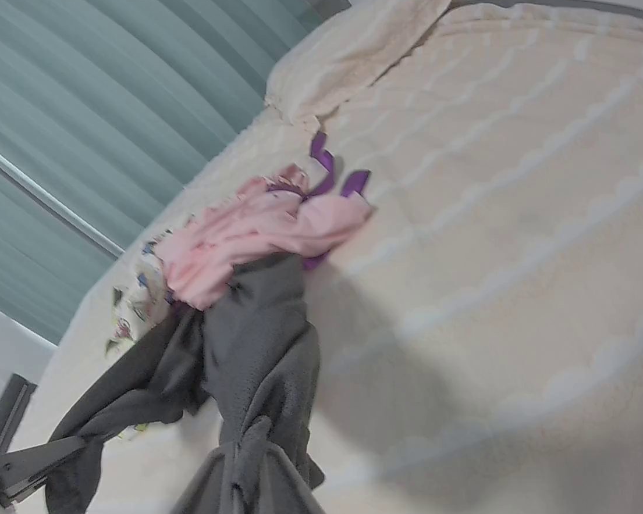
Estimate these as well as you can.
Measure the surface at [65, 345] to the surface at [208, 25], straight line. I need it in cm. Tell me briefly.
~161 centimeters
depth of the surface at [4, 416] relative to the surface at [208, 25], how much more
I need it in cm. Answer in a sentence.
Depth difference is 21 centimeters.
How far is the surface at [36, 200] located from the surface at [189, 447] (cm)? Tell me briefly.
202 centimeters or so.
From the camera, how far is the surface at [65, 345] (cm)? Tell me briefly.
100 centimeters or so.
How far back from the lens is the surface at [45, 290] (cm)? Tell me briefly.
171 centimeters from the camera.
